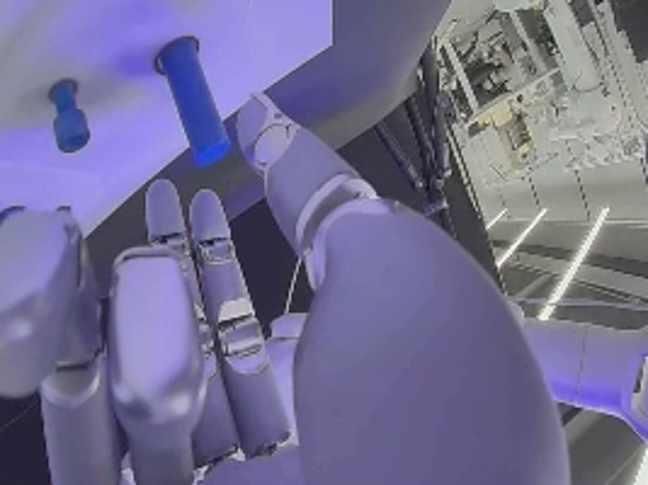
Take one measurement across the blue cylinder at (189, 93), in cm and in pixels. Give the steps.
True size ≈ 4.6 cm
Endpoints: (173, 42), (213, 164)
Apparent size = √((213 − 173)² + (164 − 42)²) = 128 px
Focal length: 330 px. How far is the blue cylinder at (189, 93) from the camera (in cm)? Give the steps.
Distance from the camera = focal length × true size ÷ apparent size = 330 × 4.6 ÷ 128 = 11.9 cm
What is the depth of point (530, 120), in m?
2.680
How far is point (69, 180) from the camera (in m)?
0.156
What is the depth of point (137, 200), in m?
0.268
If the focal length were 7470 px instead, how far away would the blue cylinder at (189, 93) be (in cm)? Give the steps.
Distance from the camera = focal length × true size ÷ apparent size = 7470 × 4.6 ÷ 128 = 268.5 cm
